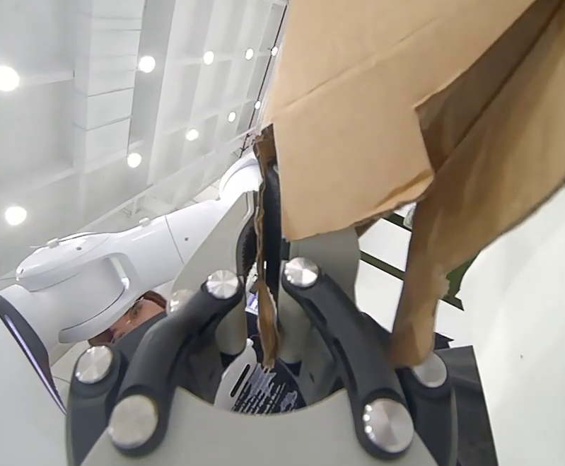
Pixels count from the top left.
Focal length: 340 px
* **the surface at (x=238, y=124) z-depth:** 266.8 inches
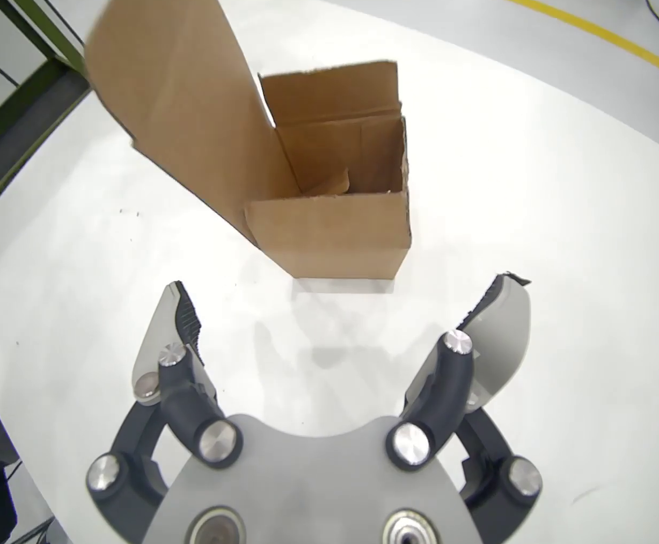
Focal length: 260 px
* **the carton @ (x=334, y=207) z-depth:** 4.2 inches
